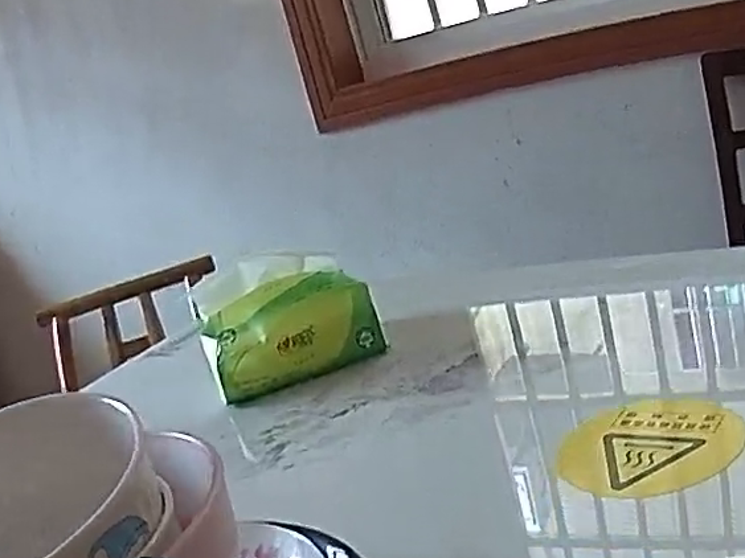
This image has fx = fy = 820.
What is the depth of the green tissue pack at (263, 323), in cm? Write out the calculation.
Actual size: about 13.3 cm
Edge pixels: (203, 345), (366, 287)
Apparent size = sqrt((366 - 203)^2 + (345 - 287)^2) = 173 px
Distance from the camera = focal length * actual size / apparent size = 820 * 13.3 / 173 = 63.0 cm
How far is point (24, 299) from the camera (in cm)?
204.6
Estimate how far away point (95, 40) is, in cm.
157.8
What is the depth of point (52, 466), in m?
0.261
